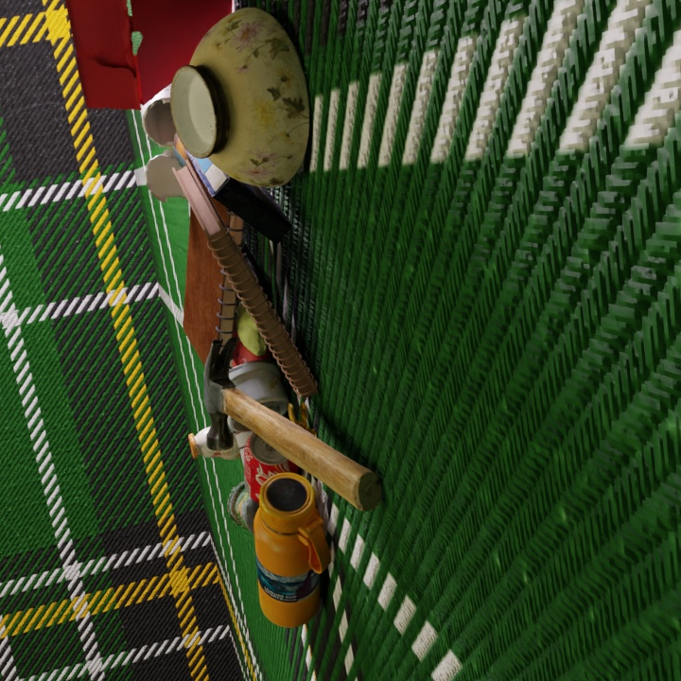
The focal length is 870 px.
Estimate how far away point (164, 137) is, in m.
1.065
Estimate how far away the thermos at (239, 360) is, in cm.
115.6
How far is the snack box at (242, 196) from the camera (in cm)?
82.4
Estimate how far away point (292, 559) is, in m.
0.957
